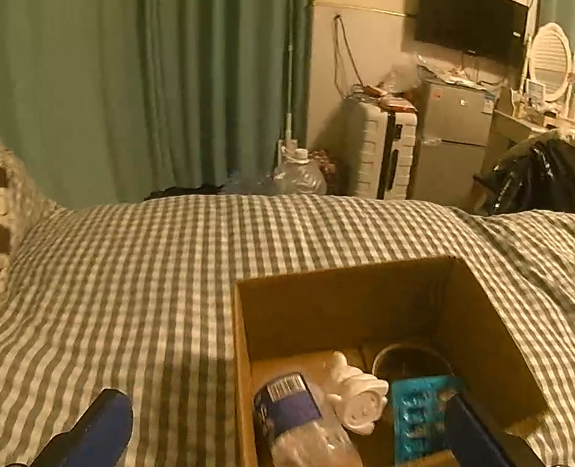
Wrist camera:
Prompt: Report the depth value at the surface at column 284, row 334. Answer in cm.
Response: 36.3 centimeters

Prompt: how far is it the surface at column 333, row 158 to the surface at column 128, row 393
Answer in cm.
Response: 185.6 centimeters

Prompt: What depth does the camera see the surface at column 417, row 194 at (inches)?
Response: 76.4 inches

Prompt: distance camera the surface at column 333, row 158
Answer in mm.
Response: 2049 millimeters

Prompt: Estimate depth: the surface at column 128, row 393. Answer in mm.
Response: 327 millimeters

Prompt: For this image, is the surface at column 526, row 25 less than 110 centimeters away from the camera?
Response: no

